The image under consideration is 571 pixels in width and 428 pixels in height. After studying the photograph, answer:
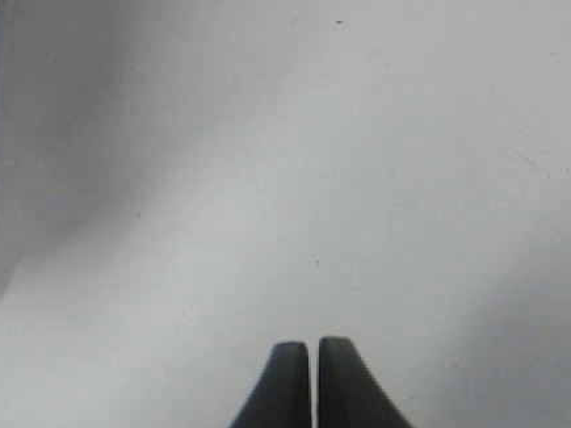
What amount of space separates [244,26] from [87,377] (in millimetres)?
154

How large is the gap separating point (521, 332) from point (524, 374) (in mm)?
16

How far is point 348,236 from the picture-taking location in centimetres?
25.7

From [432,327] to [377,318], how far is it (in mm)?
21

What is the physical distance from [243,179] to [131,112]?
0.054 m

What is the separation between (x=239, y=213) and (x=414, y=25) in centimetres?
10.3

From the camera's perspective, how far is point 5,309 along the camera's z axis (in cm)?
26.5

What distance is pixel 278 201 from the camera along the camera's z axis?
0.854 feet

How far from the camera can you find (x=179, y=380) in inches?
10.14

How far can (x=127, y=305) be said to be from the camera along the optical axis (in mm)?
262

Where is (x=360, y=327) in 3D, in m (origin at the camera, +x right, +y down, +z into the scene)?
(0.029, 0.044, 0.253)

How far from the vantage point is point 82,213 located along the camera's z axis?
0.266 m

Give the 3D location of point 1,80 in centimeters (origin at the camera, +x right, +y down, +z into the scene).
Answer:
(-11.6, -5.5, 27.5)

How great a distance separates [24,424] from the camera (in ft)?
0.855

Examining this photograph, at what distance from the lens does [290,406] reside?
0.302 feet

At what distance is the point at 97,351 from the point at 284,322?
0.245ft

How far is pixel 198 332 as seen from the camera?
25.8cm

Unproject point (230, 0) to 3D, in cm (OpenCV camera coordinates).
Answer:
(-2.3, -8.7, 27.0)
